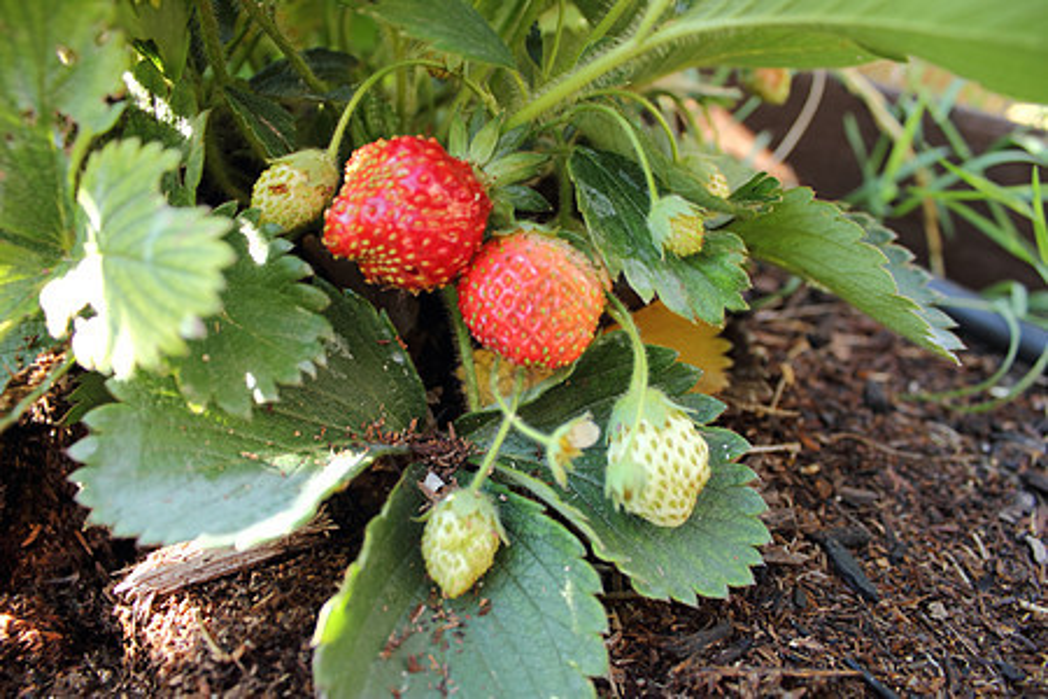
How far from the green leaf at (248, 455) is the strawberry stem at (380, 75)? Approx. 71 mm.
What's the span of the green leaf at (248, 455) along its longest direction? Approx. 59 mm.
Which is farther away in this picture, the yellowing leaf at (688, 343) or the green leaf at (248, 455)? The yellowing leaf.
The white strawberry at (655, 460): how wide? Approx. 17 mm.
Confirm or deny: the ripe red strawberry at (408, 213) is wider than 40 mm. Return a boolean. False
